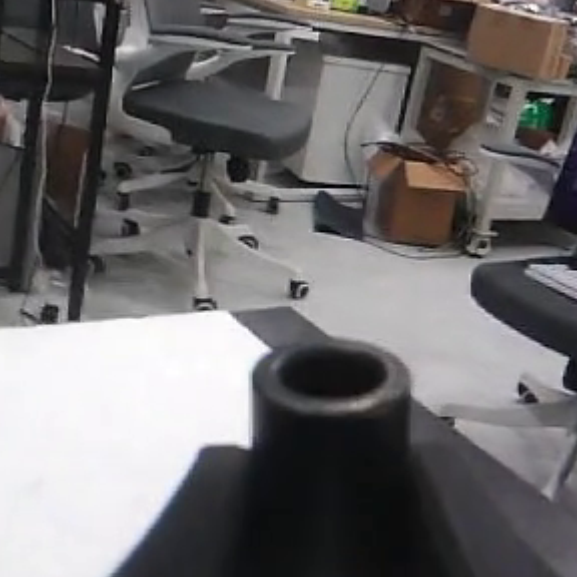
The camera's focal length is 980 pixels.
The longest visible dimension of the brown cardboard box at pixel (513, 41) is 1.2 feet.
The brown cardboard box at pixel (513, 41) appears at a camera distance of 11.5 feet.
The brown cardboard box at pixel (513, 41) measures 0.7 feet across.
